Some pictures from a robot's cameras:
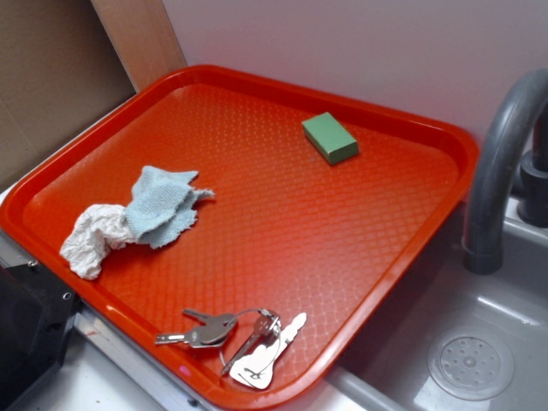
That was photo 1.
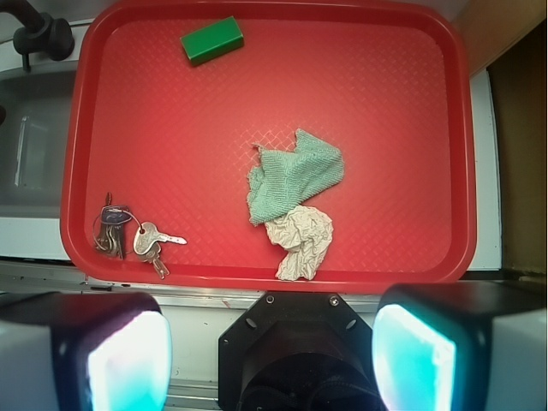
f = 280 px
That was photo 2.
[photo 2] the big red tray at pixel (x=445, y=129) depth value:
30.6 cm
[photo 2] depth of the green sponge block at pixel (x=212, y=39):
30.3 cm
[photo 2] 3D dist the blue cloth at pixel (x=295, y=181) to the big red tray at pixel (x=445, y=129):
18.5 cm
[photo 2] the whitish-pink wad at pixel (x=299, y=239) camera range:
27.7 cm
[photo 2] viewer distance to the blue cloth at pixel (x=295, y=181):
28.4 cm
